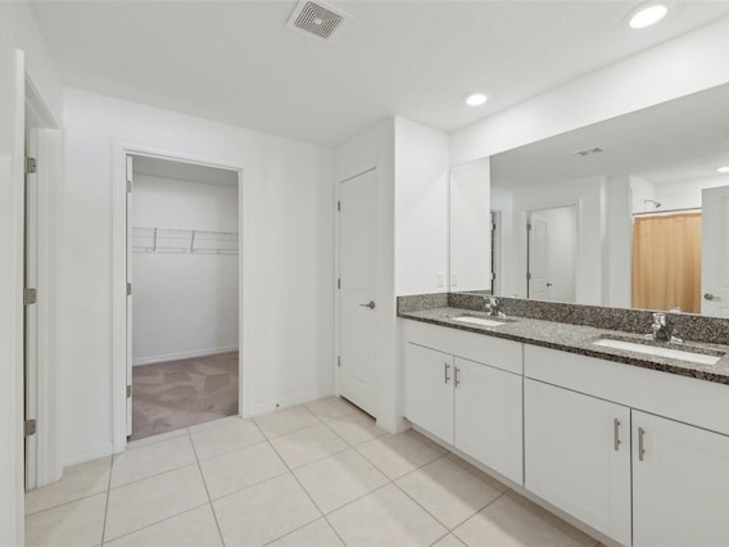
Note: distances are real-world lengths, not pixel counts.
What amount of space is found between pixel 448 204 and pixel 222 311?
363 centimetres

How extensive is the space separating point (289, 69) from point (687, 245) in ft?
7.86

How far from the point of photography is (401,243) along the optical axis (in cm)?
250

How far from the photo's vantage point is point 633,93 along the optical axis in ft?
5.49

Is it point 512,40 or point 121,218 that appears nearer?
point 512,40

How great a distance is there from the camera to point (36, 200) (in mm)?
1928

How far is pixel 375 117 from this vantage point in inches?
99.4

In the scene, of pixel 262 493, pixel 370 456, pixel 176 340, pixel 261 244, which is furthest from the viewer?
pixel 176 340

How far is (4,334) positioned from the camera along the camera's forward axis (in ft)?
3.96

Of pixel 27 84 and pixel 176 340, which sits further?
pixel 176 340

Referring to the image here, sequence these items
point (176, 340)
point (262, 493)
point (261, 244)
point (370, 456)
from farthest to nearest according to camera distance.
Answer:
point (176, 340), point (261, 244), point (370, 456), point (262, 493)

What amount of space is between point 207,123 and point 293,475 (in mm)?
2620

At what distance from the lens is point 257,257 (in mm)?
2844

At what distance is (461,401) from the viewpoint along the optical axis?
6.62 ft

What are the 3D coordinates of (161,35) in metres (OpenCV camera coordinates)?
(-1.02, -1.20, 1.68)

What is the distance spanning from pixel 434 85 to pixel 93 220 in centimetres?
240

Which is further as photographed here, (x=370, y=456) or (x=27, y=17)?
(x=370, y=456)

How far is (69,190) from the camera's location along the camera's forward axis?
2.18 metres

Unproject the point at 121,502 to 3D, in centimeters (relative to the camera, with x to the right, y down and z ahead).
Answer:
(-130, 123, 181)

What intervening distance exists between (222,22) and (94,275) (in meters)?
1.77

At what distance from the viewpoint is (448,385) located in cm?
212

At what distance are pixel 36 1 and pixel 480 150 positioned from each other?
8.41ft

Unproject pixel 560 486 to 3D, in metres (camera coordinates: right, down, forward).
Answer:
(0.93, 1.01, 1.51)
